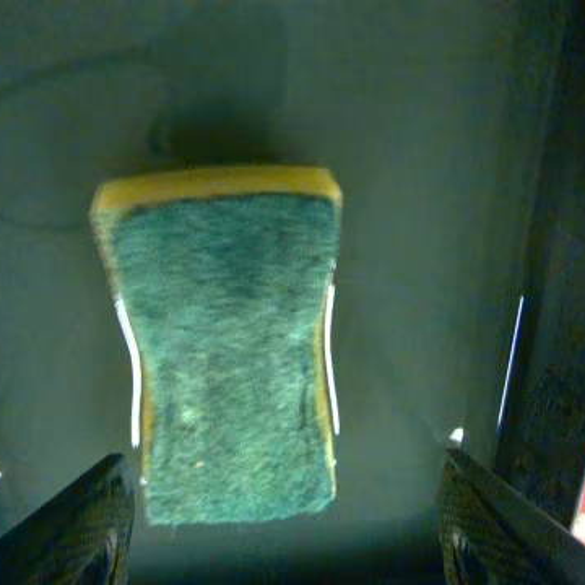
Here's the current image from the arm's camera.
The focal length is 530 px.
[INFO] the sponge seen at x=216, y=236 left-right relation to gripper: left
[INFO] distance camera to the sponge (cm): 12
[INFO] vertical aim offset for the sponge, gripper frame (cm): up by 3
